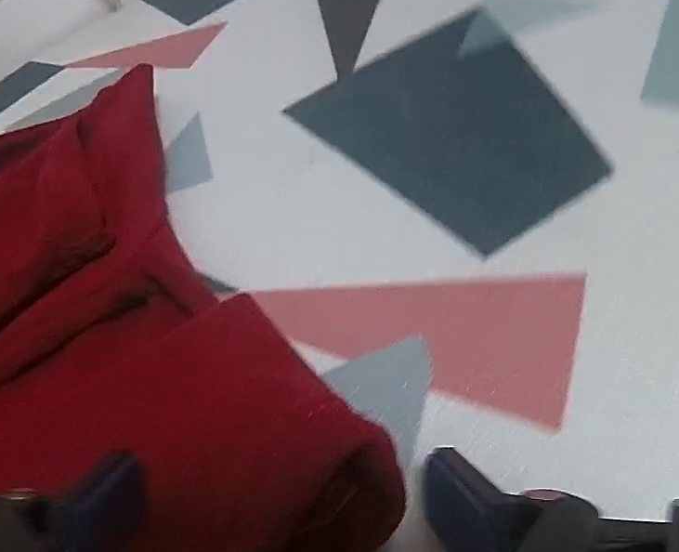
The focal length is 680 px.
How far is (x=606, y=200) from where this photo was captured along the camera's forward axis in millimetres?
222

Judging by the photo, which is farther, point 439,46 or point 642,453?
point 439,46

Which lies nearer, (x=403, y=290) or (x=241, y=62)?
(x=403, y=290)

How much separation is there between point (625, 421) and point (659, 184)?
0.093 meters

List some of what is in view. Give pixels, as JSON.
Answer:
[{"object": "fabric", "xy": [335, 483]}]

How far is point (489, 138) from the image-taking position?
0.262 m

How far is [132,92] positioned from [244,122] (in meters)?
0.061

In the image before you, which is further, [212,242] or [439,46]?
[439,46]

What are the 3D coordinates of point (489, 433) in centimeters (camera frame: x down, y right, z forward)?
(4.1, 4.0, 17.9)

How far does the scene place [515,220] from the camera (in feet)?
0.750

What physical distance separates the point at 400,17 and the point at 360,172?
5.03 inches

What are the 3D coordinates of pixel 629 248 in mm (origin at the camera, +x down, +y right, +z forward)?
(-9, 91, 206)

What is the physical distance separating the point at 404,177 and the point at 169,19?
274 mm

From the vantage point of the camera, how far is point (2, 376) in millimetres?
206

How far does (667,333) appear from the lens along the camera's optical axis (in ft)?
0.596

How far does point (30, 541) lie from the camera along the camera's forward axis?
0.249ft

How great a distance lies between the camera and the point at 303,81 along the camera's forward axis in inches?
13.04

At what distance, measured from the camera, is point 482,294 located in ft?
0.693
